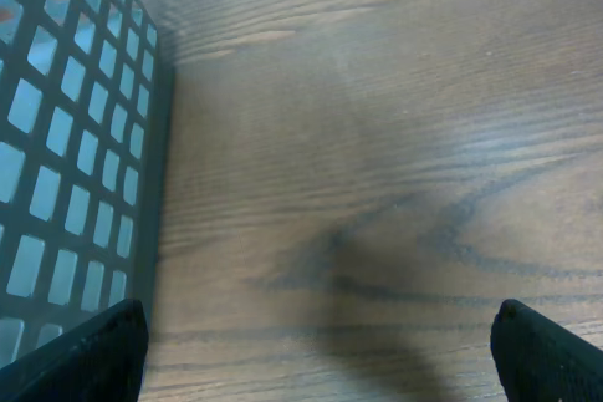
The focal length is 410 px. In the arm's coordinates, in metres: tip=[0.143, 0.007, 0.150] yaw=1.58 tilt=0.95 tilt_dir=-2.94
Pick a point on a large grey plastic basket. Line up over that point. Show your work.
Large grey plastic basket: at (45, 76)
Spot straight below the gripper: (387, 356)
Gap right in the picture ≈ -0.154 m
Gap up in the picture ≈ 0.126 m
Picture right, in the arm's axes = (cos(yaw), sin(yaw)) = (cos(1.58), sin(1.58)) = (-0.009, 1.000)
Picture up, in the arm's axes = (-sin(yaw), cos(yaw)) = (-1.000, -0.009)
Move = gap right * picture right + gap up * picture up = -0.154 * (-0.009, 1.000) + 0.126 * (-1.000, -0.009) = (-0.125, -0.155) m
Target = tip + move = (0.143, 0.007) + (-0.125, -0.155) = (0.018, -0.148) m
Length of the move = sqrt((-0.125)^2 + (-0.155)^2) = 0.199 m
Lined up before the move (within 0.02 m)? 0.199 >= 0.02, so no
